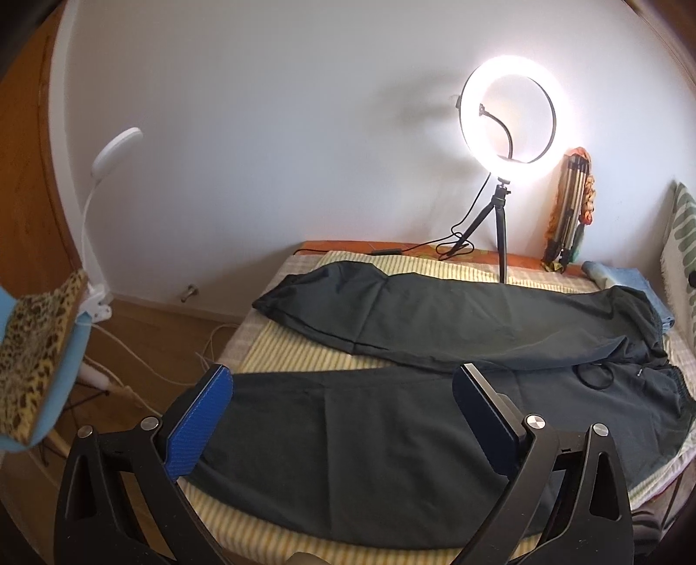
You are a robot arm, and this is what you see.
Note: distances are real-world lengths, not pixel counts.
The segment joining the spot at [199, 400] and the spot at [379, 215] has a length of 59.9 centimeters.
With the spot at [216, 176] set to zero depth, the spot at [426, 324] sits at -24.3 centimeters.
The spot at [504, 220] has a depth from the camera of 46.8 centimeters.
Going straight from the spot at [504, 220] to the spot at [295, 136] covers 49.8 centimeters.
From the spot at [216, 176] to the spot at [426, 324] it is 63.3 centimeters.
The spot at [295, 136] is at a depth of 54.3 centimeters.
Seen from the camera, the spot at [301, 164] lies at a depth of 58.0 centimeters.
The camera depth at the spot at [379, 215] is 62.1 centimeters.
